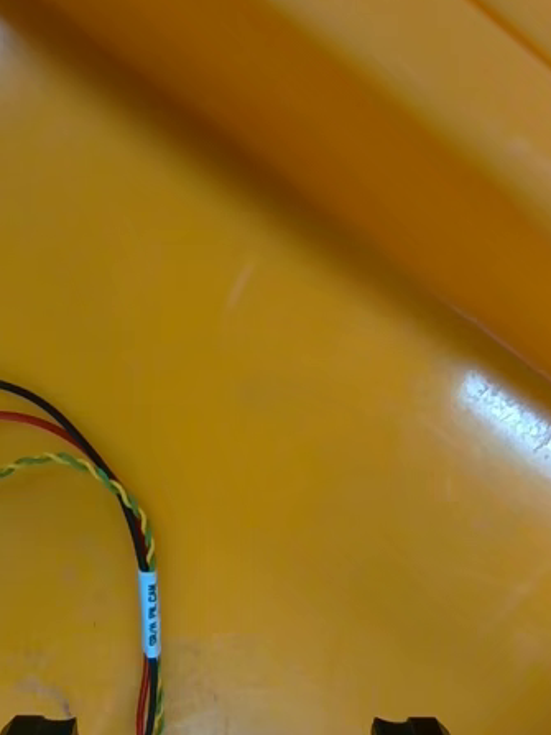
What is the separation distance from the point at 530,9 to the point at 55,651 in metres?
0.165

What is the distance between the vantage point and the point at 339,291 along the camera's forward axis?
0.508 feet

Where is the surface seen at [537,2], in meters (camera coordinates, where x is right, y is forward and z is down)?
(0.033, 0.087, -0.046)

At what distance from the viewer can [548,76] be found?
8.9cm

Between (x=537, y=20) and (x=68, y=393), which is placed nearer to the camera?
(x=537, y=20)

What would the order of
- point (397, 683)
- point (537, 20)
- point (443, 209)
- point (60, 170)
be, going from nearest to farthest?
point (537, 20) → point (443, 209) → point (60, 170) → point (397, 683)

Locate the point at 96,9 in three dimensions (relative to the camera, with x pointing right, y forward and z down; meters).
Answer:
(-0.033, 0.122, -0.066)

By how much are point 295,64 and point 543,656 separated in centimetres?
16.3

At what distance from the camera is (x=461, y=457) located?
165 millimetres

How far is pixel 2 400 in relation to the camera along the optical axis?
0.149m

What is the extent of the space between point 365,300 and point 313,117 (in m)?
0.056

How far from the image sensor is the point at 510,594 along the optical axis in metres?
0.173

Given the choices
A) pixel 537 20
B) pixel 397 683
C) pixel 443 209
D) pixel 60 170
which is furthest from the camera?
pixel 397 683

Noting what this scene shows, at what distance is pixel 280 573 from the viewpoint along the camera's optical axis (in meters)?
0.164

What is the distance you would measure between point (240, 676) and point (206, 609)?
0.073 ft

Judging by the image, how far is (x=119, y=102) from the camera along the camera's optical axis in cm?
14.3

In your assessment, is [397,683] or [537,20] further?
[397,683]

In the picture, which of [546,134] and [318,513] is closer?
[546,134]

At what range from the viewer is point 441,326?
15.9cm

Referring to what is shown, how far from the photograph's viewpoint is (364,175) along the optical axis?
117 mm

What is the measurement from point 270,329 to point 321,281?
16 millimetres

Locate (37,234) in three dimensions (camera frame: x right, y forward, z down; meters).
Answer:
(-0.053, 0.144, -0.030)

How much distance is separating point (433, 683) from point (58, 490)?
0.114 meters
